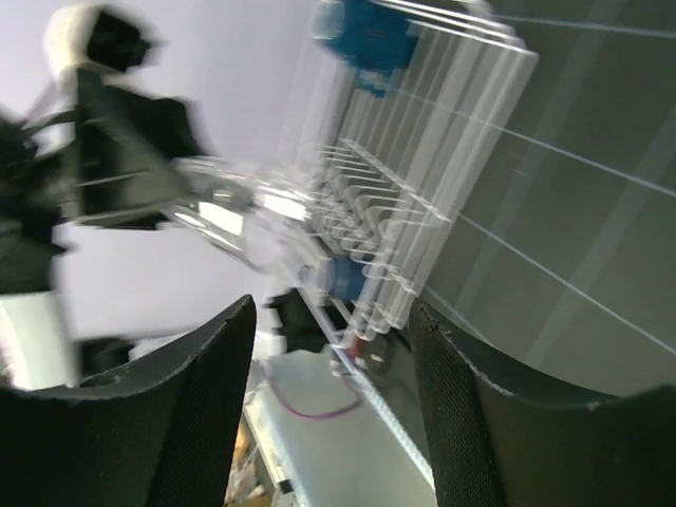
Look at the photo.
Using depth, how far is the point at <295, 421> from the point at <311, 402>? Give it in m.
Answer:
0.096
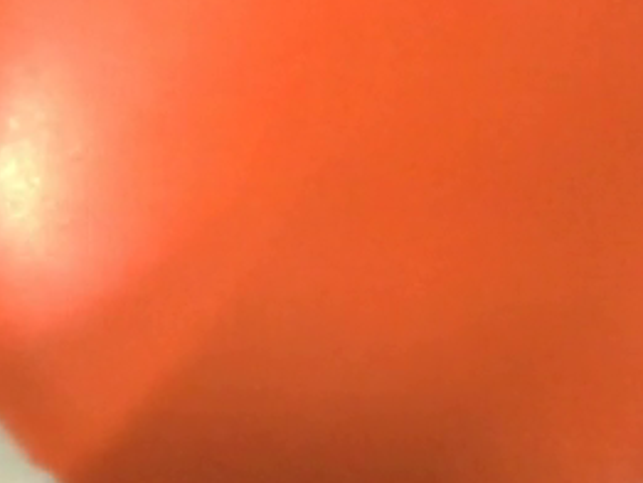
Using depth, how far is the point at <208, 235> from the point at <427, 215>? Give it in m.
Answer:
0.015
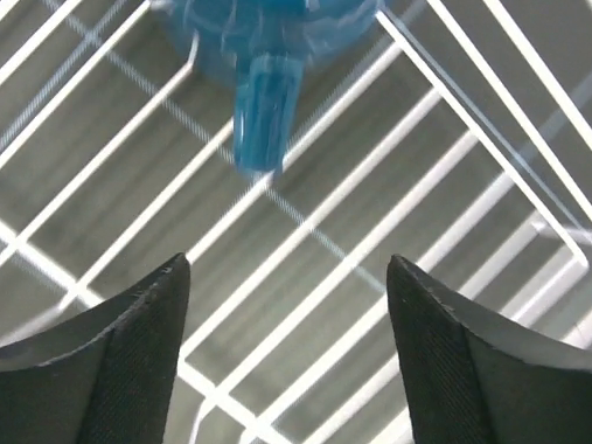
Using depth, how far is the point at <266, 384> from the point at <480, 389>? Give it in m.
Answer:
0.205
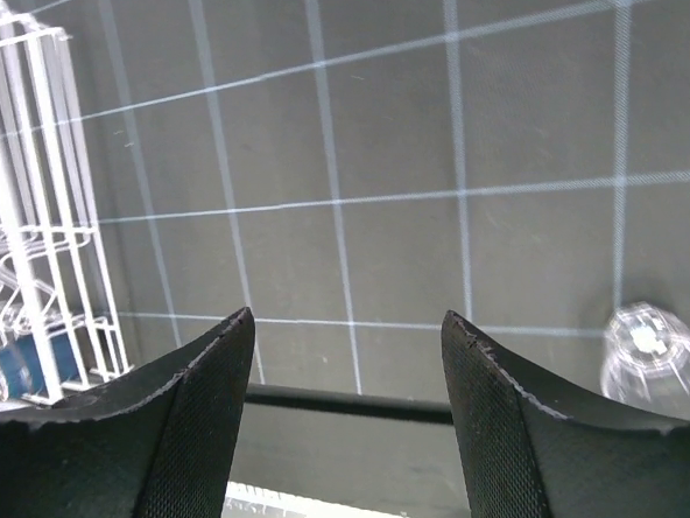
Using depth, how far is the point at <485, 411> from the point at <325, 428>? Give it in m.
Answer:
0.376
